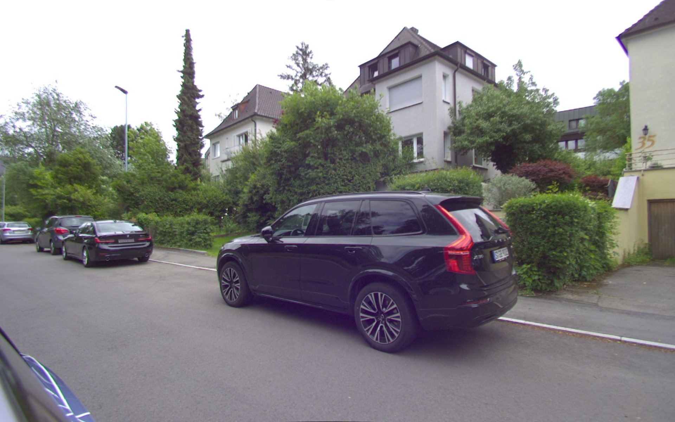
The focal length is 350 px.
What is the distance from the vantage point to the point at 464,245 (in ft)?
10.9

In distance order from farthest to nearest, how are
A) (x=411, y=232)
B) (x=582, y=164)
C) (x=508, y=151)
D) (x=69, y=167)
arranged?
(x=69, y=167)
(x=582, y=164)
(x=508, y=151)
(x=411, y=232)

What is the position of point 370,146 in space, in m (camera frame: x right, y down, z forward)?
(1.42, -2.29, 13.02)

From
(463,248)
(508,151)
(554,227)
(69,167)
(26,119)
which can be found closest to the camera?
(463,248)

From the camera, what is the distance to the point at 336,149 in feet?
42.4

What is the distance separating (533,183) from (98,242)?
14103mm

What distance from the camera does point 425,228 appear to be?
3.66m

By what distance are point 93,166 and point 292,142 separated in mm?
18596

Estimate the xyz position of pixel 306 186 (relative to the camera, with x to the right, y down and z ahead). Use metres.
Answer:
(-0.97, -0.82, 13.08)

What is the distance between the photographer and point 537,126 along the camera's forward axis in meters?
14.9

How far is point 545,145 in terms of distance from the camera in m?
15.7

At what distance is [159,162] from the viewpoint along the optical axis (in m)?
19.7

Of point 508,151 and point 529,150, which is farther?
point 508,151

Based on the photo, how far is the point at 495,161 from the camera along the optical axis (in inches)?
670

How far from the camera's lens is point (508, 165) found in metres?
16.6

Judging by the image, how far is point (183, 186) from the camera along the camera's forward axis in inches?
773

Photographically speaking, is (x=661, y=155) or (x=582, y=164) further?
(x=582, y=164)

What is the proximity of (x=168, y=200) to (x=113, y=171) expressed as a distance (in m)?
18.9

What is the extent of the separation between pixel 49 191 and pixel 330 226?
26.0 meters

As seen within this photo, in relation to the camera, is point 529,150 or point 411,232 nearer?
point 411,232

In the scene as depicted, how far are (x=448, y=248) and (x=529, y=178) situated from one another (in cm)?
1071

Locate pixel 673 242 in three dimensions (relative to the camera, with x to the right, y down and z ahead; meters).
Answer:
(11.58, 1.09, 11.91)

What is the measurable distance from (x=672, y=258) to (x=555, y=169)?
4.59 meters
